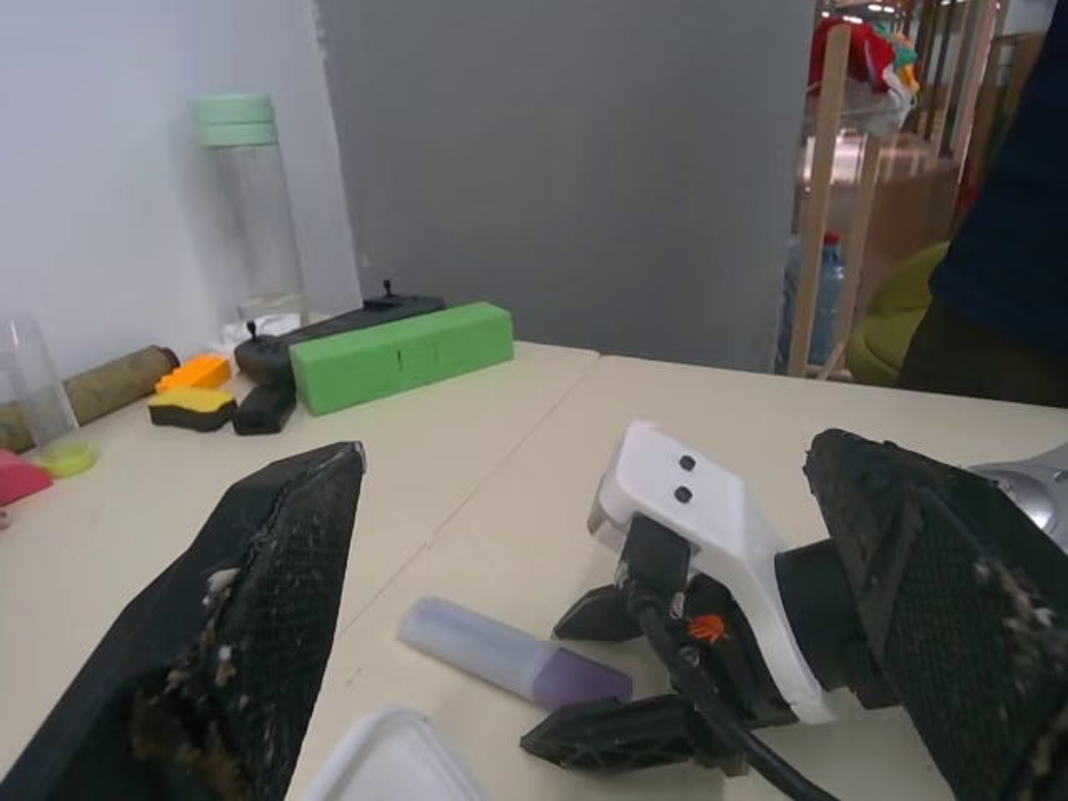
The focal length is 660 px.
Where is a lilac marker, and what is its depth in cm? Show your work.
Location: (546, 675)
Endpoints: (503, 688), (527, 633)
Span in pixels = √((527 − 503)² + (688 − 633)²) = 60 px
True span ≈ 2.7 cm
Depth = focal length × true span / span in pixels = 660 × 2.7 / 60 = 29.7 cm
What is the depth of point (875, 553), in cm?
8.4
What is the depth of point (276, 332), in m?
0.67
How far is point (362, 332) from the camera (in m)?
0.59
